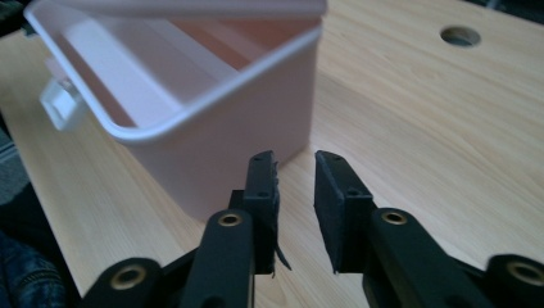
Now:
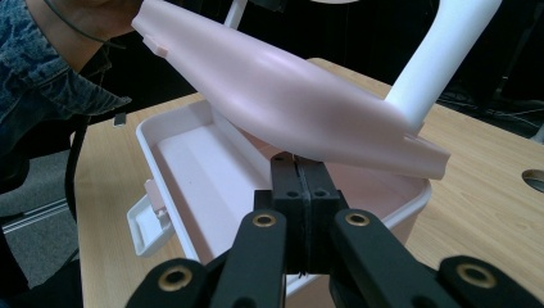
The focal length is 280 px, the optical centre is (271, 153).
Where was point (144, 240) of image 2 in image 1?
[62, 116]
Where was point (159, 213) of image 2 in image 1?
[65, 84]
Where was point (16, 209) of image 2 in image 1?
out of view
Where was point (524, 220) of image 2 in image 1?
[433, 70]
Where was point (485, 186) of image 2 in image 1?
[406, 46]
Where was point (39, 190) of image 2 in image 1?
out of view
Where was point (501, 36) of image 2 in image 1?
out of view
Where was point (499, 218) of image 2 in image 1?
[413, 72]
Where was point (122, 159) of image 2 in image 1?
[46, 72]
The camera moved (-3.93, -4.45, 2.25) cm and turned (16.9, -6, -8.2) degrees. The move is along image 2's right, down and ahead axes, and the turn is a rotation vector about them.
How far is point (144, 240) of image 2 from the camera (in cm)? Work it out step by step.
Match in image 1: (62, 116)
Lens distortion: small
With the camera's turn undone = (62, 116) rotated by (-16.9, 6, 8.2) degrees = (107, 173)
Disparity in y = 173 - 240 = -67 px
Pixels from centre = 173 - 153 = 20 px
Depth = (focal length × move down - pixels from centre × move ahead) / disparity = (280 × (-4.45) - 20 × 2.25) / (-67) = (-1246 - 45) / (-67) = -1291 / (-67) = 19.3 cm
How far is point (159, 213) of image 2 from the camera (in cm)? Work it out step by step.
Match in image 1: (65, 84)
Lens distortion: small
With the camera's turn undone = (65, 84) rotated by (-16.9, 6, 8.2) degrees = (119, 146)
Disparity in y = 146 - 213 = -67 px
Pixels from centre = 146 - 153 = -7 px
Depth = (focal length × move down - pixels from centre × move ahead) / disparity = (280 × (-4.45) - (-7) × 2.25) / (-67) = (-1246 - (-15.75)) / (-67) = -1230.25 / (-67) = 18.4 cm
